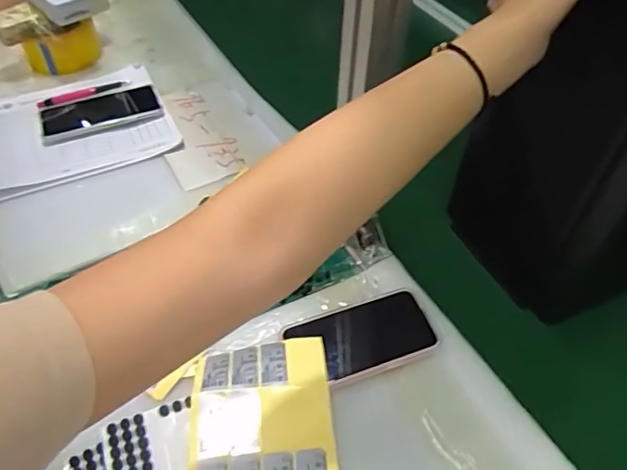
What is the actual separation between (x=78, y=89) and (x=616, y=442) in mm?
835

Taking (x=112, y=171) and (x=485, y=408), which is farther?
(x=112, y=171)

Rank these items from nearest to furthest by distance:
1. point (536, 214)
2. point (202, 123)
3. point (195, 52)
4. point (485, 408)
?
point (485, 408)
point (536, 214)
point (202, 123)
point (195, 52)

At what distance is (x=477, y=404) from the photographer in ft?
1.630

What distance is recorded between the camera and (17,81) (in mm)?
840

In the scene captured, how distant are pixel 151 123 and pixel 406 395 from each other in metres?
0.506

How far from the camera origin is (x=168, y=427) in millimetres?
475

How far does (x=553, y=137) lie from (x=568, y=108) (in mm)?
32

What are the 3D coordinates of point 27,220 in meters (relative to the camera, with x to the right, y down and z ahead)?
(-0.359, -0.018, 0.676)

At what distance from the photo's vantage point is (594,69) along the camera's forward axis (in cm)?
49.5

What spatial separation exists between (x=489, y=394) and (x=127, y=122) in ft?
1.881

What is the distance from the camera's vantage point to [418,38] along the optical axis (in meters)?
0.453

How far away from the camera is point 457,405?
1.622 feet

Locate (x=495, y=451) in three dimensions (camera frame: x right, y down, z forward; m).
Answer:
(0.160, 0.191, 0.474)

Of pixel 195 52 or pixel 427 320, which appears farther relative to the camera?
pixel 195 52

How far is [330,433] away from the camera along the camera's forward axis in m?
0.449

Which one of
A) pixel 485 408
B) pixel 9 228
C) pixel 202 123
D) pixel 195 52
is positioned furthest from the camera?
pixel 195 52

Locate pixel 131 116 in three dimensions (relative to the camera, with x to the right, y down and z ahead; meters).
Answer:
(-0.251, -0.164, 0.744)

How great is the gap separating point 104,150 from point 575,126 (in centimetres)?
56.5

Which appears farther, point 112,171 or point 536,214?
point 112,171

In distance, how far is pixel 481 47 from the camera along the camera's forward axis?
357 mm

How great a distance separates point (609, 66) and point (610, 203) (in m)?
0.131

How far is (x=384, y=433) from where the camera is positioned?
0.481 m
